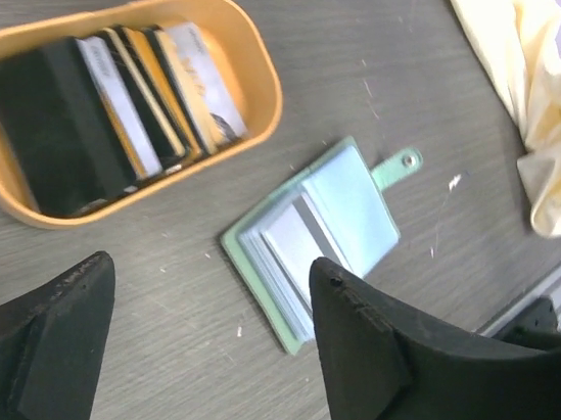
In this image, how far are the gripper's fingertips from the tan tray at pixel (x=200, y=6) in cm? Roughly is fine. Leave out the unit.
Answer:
20
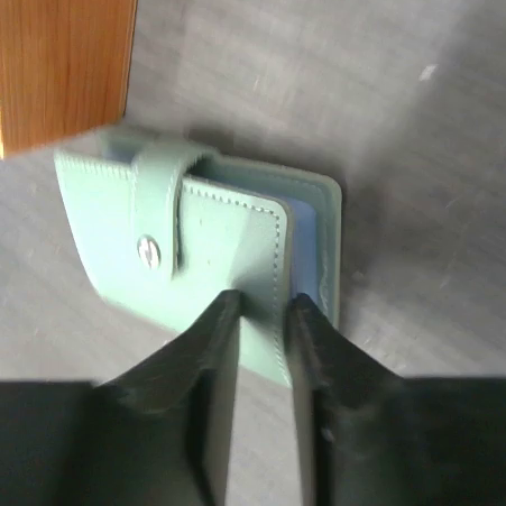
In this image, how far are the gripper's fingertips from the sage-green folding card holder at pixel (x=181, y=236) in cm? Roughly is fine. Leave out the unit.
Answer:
3
